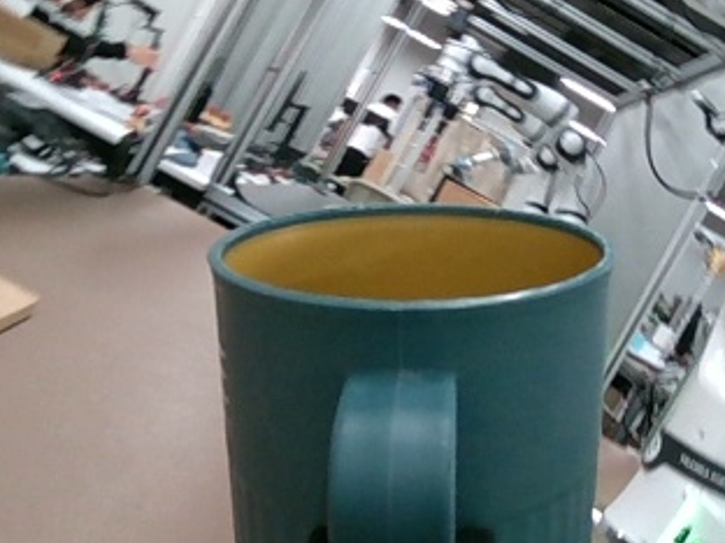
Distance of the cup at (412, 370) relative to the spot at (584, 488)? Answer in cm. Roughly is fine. 5 cm.
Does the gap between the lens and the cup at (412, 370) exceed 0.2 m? No.
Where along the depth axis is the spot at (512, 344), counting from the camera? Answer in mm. 146 mm.
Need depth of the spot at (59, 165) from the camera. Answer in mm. 1610 mm.
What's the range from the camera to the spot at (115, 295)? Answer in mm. 1040 mm.
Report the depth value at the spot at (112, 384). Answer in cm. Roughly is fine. 79 cm.
